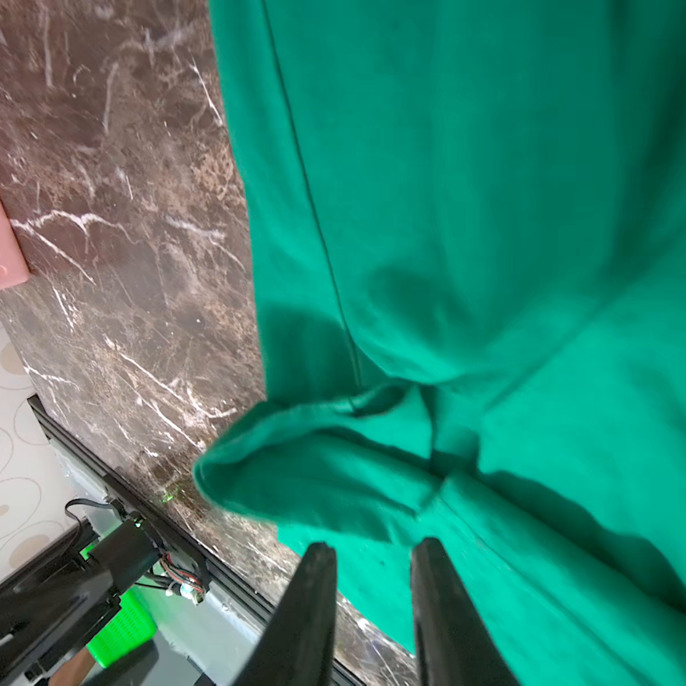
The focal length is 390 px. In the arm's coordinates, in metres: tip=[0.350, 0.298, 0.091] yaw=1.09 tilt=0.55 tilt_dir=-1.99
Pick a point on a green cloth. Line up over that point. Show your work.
Green cloth: at (586, 212)
Spot straight below the gripper: (473, 402)
Offset right in the image ≈ 0.023 m
Offset up in the image ≈ 0.070 m
Image right, in the arm's axes = (cos(yaw), sin(yaw)) = (cos(1.09), sin(1.09)) = (0.462, 0.887)
Image up, in the arm's axes = (-sin(yaw), cos(yaw)) = (-0.887, 0.462)
Move = offset right · image right + offset up · image up = 0.023 · (0.462, 0.887) + 0.070 · (-0.887, 0.462) = (-0.051, 0.053) m
Goal = tip + move = (0.350, 0.298) + (-0.051, 0.053) = (0.299, 0.351) m
Distance to move = √((-0.051)² + 0.053²) = 0.074 m
Lined up to begin with (within 0.02 m)? 0.074 ≥ 0.02, so no
